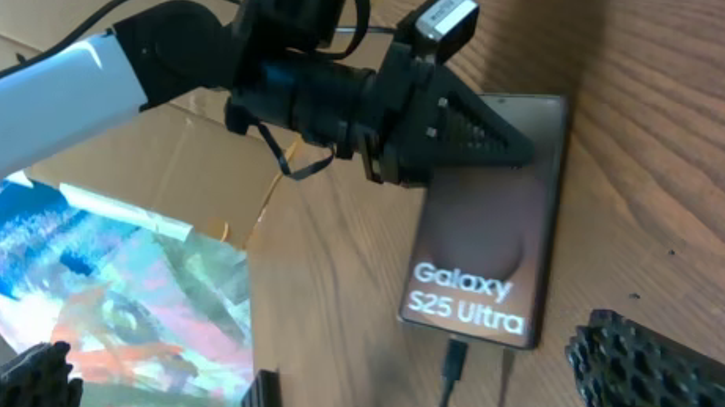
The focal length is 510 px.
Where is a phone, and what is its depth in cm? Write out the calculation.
Pixel: (474, 294)
Edge pixels: (426, 197), (553, 225)
Apparent size = sqrt((553 - 426)^2 + (225 - 197)^2) = 130 px
Real size: about 7.9 cm
Depth = focal length * real size / apparent size = 510 * 7.9 / 130 = 31.0 cm
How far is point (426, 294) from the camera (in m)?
0.324
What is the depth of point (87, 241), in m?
0.931
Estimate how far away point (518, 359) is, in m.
0.294
